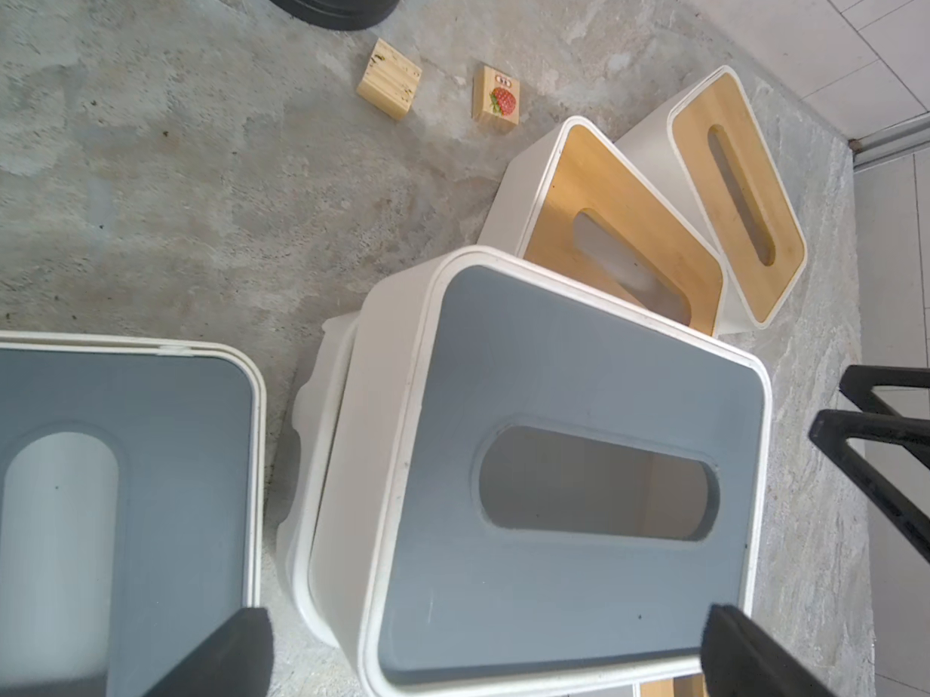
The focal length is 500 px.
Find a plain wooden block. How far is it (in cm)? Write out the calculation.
Location: (389, 81)
Edge pixels: (373, 104), (405, 57)
Apparent size = sqrt((405 - 373)**2 + (104 - 57)**2) = 57 px
Physical size ~ 3.3 cm
Distance from the camera = focal length * physical size / apparent size = 500 * 3.3 / 57 = 28.9 cm
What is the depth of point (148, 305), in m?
0.228
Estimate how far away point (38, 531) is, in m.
0.200
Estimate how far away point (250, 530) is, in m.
0.194
